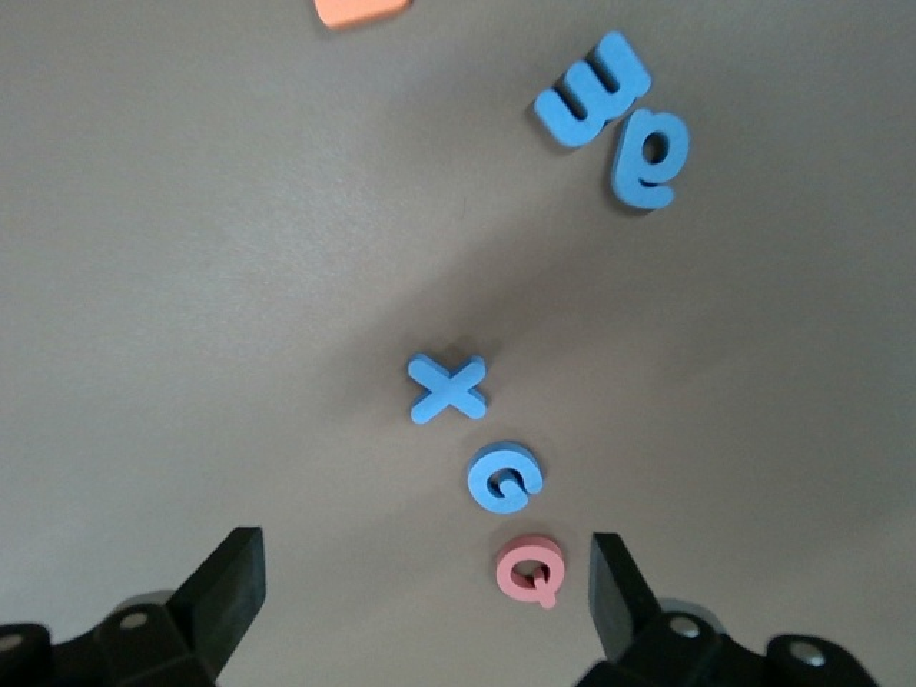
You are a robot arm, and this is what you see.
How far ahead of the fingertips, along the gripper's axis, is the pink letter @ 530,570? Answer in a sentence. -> The pink letter @ 530,570 lies ahead of the gripper tips, along the gripper axis, by 10.0 cm.
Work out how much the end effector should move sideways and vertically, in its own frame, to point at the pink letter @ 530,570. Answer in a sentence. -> Aligning the claw with the pink letter @ 530,570 in the gripper's frame takes 4.3 cm right and 5.4 cm down.
